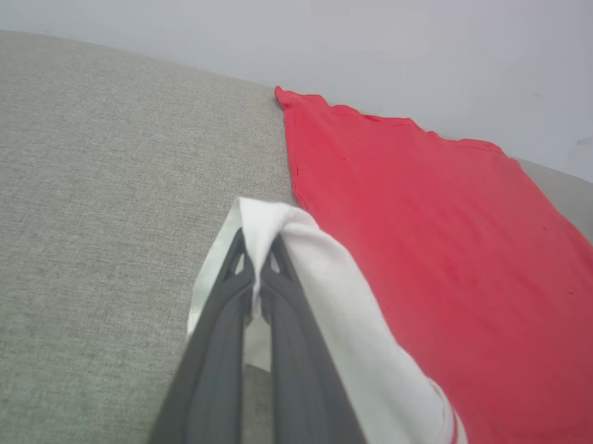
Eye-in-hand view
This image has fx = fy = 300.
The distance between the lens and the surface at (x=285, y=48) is 51.6 cm.
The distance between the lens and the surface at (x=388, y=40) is 51.9 cm.
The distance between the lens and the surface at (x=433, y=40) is 52.6 cm.
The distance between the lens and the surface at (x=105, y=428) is 12.0 cm.
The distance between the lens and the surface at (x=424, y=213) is 27.8 cm.
